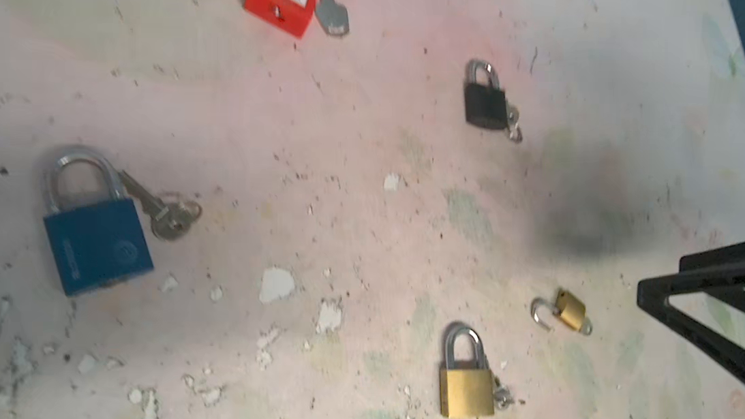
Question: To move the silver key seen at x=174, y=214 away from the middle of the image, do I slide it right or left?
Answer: left

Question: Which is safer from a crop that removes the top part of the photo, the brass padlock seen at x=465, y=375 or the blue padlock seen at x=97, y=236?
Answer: the brass padlock

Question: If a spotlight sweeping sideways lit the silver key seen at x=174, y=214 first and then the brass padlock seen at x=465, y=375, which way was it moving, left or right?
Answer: right

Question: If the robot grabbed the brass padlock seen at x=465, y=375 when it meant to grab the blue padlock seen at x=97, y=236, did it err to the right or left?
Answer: right

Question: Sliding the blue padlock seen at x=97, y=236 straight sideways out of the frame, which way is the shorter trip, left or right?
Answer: left

